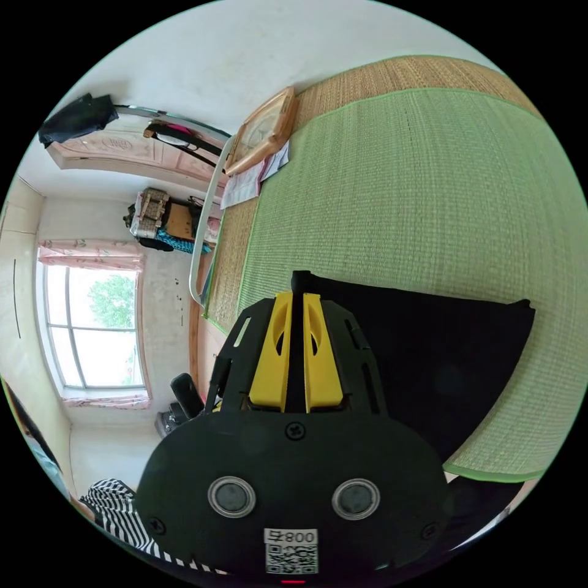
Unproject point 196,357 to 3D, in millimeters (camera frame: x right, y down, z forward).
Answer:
(-2542, 1445, 3856)

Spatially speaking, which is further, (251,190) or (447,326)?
(251,190)

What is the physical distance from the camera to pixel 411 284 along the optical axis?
0.305m

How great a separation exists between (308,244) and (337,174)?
23.5 centimetres

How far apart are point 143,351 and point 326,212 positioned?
4542 millimetres

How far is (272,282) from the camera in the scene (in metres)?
0.592

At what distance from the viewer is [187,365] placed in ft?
12.223

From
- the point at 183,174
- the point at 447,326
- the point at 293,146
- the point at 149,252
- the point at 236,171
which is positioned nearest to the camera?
the point at 447,326

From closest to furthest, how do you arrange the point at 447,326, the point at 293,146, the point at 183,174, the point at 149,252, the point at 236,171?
the point at 447,326 < the point at 293,146 < the point at 236,171 < the point at 183,174 < the point at 149,252

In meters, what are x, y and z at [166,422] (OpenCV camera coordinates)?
(-3.111, 2.906, 2.830)

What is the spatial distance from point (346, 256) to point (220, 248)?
81.5 centimetres

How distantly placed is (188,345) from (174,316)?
821 mm

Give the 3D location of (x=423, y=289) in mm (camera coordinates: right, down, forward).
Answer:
(249, -21, 287)

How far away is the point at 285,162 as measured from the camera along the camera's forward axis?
58.4 centimetres

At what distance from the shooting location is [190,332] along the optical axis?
3.684 meters

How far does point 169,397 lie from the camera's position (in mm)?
3408

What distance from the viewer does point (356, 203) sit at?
391mm

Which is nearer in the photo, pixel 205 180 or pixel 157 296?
pixel 205 180

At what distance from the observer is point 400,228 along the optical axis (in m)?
0.319

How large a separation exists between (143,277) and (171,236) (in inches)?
49.89

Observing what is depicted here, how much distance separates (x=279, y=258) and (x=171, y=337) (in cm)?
409.2

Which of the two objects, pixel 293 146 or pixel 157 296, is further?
pixel 157 296

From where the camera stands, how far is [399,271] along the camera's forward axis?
12.67 inches
